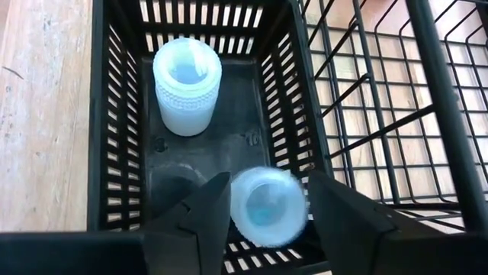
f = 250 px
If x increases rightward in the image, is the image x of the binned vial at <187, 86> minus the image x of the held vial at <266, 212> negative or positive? Negative.
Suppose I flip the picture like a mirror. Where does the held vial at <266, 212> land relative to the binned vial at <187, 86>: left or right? Left.
